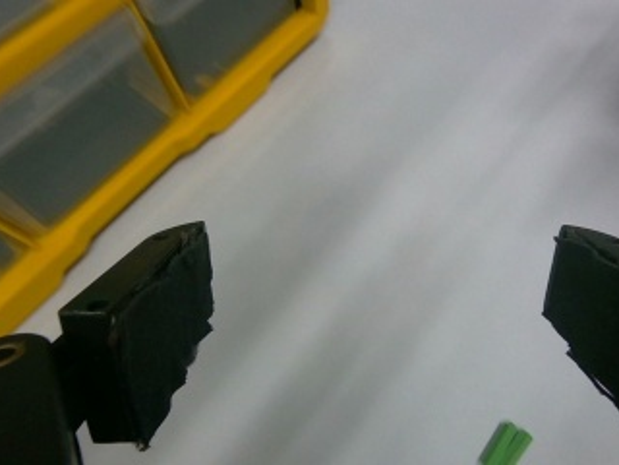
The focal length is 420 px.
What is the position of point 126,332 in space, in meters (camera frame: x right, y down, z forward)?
(-0.028, 0.016, 0.068)

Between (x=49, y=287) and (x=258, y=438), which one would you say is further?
(x=49, y=287)

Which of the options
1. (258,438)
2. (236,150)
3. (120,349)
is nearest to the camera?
(120,349)

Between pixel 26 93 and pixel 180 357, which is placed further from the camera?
pixel 26 93

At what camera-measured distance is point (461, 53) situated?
0.32 m

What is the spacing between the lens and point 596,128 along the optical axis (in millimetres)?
277

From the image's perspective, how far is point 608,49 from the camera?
0.30m

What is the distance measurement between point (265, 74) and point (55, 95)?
0.14 metres

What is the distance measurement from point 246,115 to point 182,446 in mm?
217

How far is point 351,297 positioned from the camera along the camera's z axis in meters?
0.25

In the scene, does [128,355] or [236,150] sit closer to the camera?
[128,355]

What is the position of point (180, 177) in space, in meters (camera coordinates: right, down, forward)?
(-0.087, -0.038, 0.295)

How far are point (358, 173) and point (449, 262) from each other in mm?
84

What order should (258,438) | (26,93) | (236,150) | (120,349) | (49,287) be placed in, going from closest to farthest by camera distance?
(120,349)
(26,93)
(258,438)
(49,287)
(236,150)

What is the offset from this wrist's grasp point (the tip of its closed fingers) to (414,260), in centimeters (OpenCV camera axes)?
(4.6, 0.9, 14.0)

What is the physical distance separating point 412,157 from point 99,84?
19.1 cm

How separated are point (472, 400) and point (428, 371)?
0.03 m

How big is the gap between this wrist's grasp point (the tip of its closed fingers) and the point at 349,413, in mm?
140

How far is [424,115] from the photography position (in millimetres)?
296

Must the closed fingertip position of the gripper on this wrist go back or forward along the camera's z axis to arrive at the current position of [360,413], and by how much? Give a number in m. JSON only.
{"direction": "forward", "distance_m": 0.108}

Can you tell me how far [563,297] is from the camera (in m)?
0.09

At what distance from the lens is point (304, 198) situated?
27.8 cm

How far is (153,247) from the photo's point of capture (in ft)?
0.28

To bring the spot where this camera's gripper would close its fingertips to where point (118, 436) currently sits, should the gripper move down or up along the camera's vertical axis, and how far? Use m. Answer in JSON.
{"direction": "down", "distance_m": 0.026}

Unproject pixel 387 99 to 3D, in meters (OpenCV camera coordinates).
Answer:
(0.058, -0.097, 0.305)

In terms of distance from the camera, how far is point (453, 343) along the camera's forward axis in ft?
0.75

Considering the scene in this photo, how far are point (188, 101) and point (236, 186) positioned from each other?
2.49 inches
